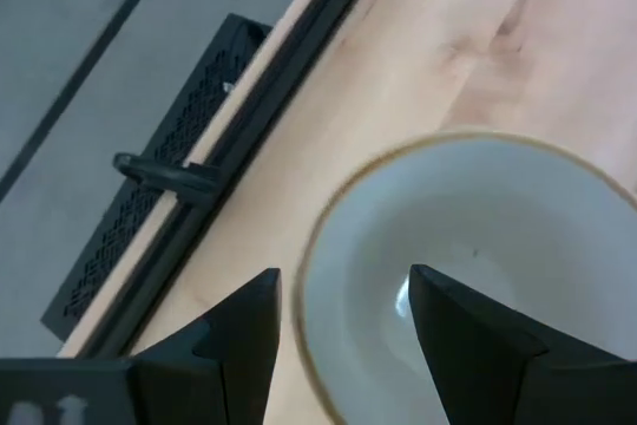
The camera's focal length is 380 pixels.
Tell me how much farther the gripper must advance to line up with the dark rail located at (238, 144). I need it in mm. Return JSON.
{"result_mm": 151}
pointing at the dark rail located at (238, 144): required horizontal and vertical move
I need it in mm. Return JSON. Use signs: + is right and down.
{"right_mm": -55, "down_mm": -15}
